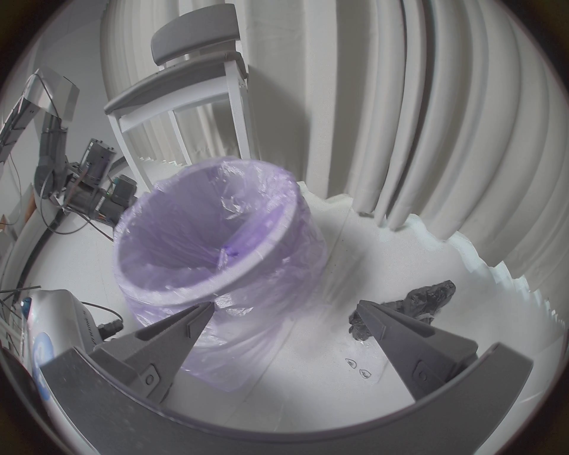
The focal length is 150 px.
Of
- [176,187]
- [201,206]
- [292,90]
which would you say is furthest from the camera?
[292,90]

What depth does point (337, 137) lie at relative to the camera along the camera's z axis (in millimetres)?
343

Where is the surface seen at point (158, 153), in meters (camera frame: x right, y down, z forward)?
(-1.044, -0.615, 0.966)

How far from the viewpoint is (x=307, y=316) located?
280mm

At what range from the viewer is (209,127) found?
61.7cm

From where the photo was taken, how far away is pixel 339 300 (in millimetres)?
296

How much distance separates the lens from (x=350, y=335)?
23.4cm

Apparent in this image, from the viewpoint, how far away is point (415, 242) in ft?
1.214

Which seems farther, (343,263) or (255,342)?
(343,263)

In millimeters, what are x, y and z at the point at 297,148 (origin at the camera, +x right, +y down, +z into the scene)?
(44, -266, 478)

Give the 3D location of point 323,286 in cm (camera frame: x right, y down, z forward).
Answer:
(8.7, 13.0, 32.3)

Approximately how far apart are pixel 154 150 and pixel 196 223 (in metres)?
1.360

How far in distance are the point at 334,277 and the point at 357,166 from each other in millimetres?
329

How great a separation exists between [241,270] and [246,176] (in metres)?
0.156

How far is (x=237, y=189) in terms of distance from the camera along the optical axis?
0.231 metres

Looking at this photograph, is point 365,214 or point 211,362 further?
point 365,214

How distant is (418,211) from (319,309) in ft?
1.435

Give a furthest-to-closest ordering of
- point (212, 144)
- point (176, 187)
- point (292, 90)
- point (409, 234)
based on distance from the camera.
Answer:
point (212, 144) > point (409, 234) > point (292, 90) > point (176, 187)

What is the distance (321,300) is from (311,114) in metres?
0.473

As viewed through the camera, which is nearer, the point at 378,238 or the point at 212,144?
the point at 378,238

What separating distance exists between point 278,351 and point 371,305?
0.243 metres

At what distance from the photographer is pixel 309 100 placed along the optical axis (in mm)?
348

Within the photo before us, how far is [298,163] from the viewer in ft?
1.700
